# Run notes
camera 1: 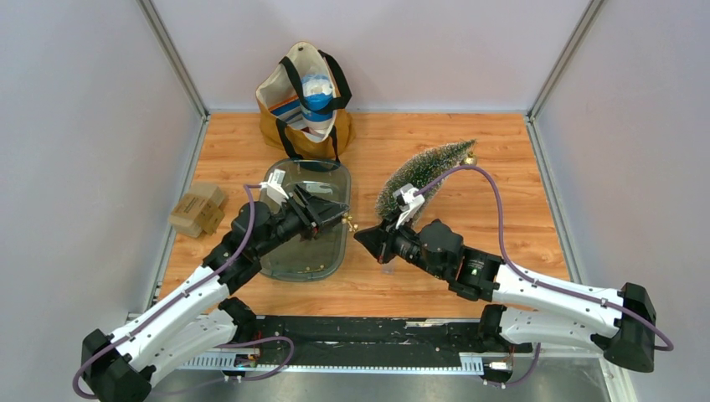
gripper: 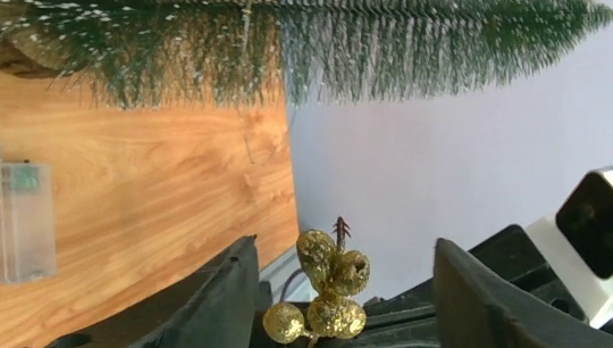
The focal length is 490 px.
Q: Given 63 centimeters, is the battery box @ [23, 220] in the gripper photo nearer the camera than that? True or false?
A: True
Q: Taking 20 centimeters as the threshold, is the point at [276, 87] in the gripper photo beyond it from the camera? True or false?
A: True
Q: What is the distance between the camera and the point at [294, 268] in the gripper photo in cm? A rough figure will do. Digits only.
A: 78
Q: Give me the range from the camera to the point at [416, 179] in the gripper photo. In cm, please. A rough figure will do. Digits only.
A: 79
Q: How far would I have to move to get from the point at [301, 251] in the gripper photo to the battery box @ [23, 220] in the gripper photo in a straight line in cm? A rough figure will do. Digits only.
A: 26
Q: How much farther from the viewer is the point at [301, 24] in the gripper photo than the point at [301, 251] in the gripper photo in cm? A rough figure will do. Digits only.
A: 13
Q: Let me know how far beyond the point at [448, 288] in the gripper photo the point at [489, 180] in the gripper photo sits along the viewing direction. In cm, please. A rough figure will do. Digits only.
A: 63
